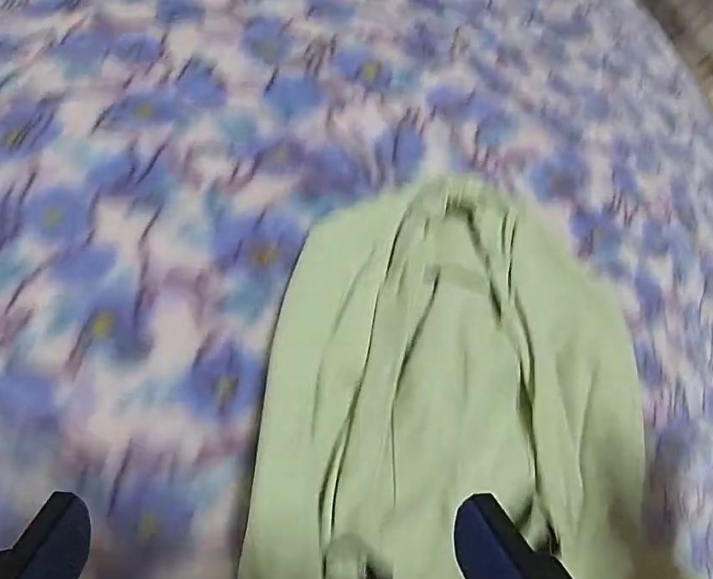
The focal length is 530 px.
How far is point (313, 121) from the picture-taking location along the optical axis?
0.359 meters

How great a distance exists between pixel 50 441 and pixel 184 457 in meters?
0.069

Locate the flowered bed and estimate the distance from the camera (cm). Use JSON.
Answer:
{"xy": [14, 167], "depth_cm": 27.2}

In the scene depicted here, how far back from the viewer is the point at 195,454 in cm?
24.4

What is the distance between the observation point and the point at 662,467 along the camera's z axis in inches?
13.30

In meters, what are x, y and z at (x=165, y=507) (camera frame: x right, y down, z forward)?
(-0.091, 0.105, 0.227)

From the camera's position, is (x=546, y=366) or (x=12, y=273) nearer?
(x=12, y=273)

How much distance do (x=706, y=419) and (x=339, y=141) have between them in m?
0.389

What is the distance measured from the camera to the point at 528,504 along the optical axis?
0.263 meters

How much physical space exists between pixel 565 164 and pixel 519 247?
0.154 metres

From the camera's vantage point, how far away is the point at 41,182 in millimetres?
273

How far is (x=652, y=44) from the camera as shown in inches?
27.02

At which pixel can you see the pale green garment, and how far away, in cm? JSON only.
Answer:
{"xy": [449, 397], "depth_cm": 27.7}

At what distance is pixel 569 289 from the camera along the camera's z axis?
1.112 ft

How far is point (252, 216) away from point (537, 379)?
196mm

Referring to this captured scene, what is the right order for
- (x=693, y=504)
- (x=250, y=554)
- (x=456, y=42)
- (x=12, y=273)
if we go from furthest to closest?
1. (x=456, y=42)
2. (x=693, y=504)
3. (x=12, y=273)
4. (x=250, y=554)

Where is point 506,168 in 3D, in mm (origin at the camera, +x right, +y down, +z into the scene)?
(123, -100, 412)

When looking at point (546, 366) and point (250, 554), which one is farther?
point (546, 366)

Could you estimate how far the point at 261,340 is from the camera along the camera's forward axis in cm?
27.9
